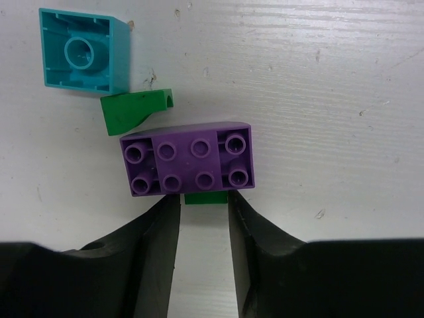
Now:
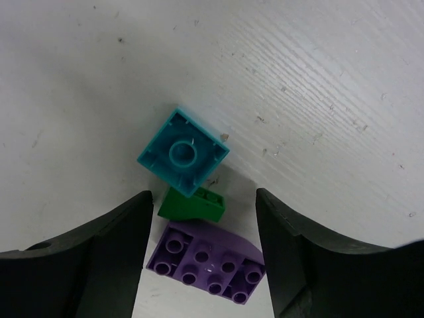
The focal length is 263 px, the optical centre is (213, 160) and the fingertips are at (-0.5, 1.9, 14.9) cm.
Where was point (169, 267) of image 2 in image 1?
[144, 180]
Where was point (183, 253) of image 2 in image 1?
[154, 160]
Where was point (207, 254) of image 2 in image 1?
[171, 145]
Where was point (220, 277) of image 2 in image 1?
[202, 164]
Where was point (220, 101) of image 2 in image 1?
out of view
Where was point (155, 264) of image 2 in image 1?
[132, 184]
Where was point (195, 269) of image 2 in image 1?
[172, 171]
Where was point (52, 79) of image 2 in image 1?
out of view
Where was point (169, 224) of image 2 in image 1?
[122, 138]
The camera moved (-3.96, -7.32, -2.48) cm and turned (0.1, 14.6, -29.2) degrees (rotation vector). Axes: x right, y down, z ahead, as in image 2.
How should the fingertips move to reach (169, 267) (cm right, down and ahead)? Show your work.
Match in image 1: (144, 180)
Lens distortion: small
Without the rotation = (144, 180) rotated by (-0.1, -14.6, 29.2) degrees = (67, 124)
Shift in y = 124 - 267 = -143 px
Pixels from centre = 124 - 160 = -36 px
Depth = (focal length × move down - pixels from centre × move ahead) / shift = (263 × (-7.32) - (-36) × (-2.48)) / (-143) = (-1925.16 - 89.28) / (-143) = -2014.44 / (-143) = 14.1 cm
Right of the camera = (x - centre x) × depth / focal length = (169 - 213) × 14.1 / 263 = -2.4 cm
Down from the camera = (y - centre y) × depth / focal length = (267 - 160) × 14.1 / 263 = 5.7 cm
From the fingertips = (right, down, depth) - fingertips = (-2.4, 5.7, 14.1) - (-0.5, 1.9, 14.9) = (-1.9, 3.8, -0.8) cm
Between the fingers? no
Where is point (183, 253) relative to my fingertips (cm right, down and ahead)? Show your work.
Match in image 1: (154, 160)
Lens distortion: small
Without the rotation = (154, 160) rotated by (-0.1, -14.6, 29.2) degrees = (89, 111)
Shift in y = 111 - 253 = -142 px
Pixels from centre = 111 - 160 = -49 px
Depth = (focal length × move down - pixels from centre × move ahead) / shift = (263 × (-7.32) - (-49) × (-2.48)) / (-142) = (-1925.16 - 121.52) / (-142) = -2046.68 / (-142) = 14.4 cm
Right of the camera = (x - centre x) × depth / focal length = (183 - 213) × 14.4 / 263 = -1.6 cm
Down from the camera = (y - centre y) × depth / focal length = (253 - 160) × 14.4 / 263 = 5.1 cm
From the fingertips = (right, down, depth) - fingertips = (-1.6, 5.1, 14.4) - (-0.5, 1.9, 14.9) = (-1.1, 3.2, -0.5) cm
Between the fingers? maybe
